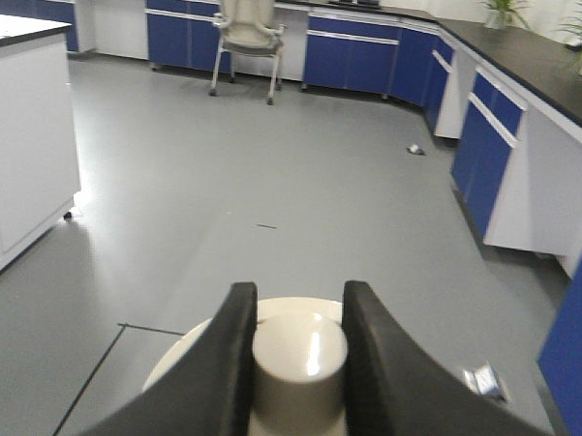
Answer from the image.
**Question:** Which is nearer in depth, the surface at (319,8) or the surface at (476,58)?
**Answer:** surface at (476,58)

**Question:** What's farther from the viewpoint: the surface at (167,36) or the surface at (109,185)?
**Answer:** surface at (167,36)

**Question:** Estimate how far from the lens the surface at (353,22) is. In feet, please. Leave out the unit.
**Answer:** 13.1

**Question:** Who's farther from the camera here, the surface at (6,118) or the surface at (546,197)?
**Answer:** surface at (546,197)

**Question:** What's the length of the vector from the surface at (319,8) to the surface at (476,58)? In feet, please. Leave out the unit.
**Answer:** 6.5

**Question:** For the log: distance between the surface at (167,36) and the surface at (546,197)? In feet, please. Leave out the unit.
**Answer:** 11.8

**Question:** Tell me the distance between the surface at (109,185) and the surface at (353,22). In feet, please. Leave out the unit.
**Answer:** 8.7

